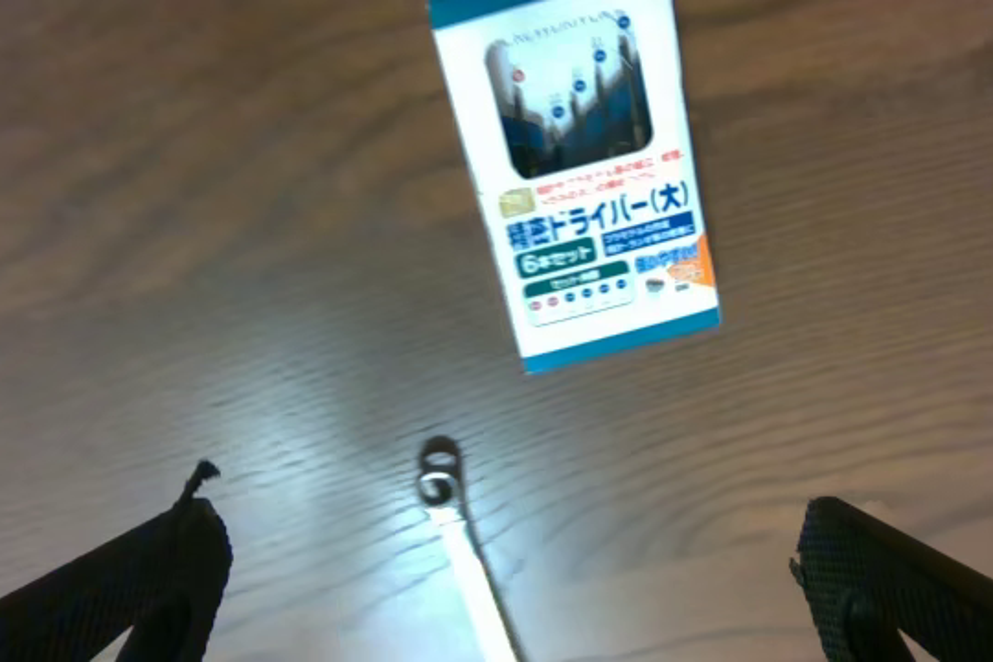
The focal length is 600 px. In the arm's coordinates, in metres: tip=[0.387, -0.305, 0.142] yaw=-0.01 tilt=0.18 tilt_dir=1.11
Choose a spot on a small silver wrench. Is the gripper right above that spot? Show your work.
Small silver wrench: pixel (442, 460)
Spot straight below the gripper: (480, 316)
Error right in the picture ≈ -0.016 m
Error up in the picture ≈ -0.064 m
Picture right, in the arm's axes = (cos(yaw), sin(yaw)) = (cos(-0.01), sin(-0.01)) = (1.000, -0.010)
Picture up, in the arm's axes = (-sin(yaw), cos(yaw)) = (0.010, 1.000)
Move = error right · picture right + error up · picture up = -0.016 · (1.000, -0.010) + (-0.064) · (0.010, 1.000) = (-0.017, -0.064) m
New position = tip + move = (0.387, -0.305) + (-0.017, -0.064) = (0.370, -0.369) m
Length of the move = √((-0.017)² + (-0.064)²) = 0.066 m
Lined up (within 0.02 m)? 0.066 ≥ 0.02, so no
